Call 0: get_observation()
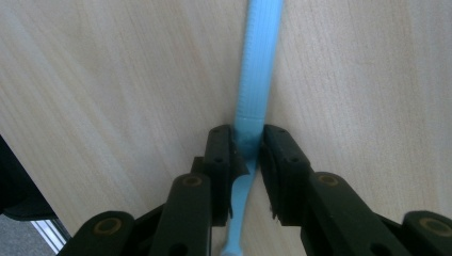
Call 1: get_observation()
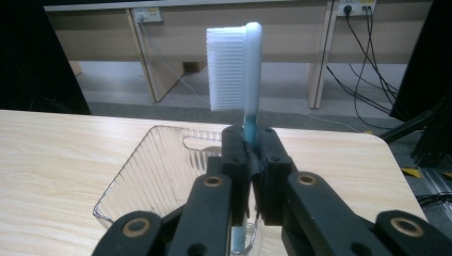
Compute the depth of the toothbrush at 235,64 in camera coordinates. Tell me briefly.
I'd estimate 8.5 cm.
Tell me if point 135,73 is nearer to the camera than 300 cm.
yes
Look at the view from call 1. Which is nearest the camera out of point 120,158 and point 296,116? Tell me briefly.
The nearer one is point 120,158.
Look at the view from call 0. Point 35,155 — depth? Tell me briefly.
It's roughly 12.0 cm from the lens.
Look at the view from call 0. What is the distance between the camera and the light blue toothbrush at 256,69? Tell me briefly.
That's 8.4 cm.
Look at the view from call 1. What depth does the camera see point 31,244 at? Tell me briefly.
It's 25.2 cm away.
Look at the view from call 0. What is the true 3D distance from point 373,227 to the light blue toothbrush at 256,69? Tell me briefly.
5.8 cm or so.
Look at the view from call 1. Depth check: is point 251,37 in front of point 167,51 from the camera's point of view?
yes
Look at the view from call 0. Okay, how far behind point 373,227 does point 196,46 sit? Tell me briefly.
My estimate is 5.0 cm.
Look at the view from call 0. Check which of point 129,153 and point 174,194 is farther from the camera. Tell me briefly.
Point 129,153, by depth.
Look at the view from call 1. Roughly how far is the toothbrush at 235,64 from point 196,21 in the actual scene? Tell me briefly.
I'd say 152.1 cm.
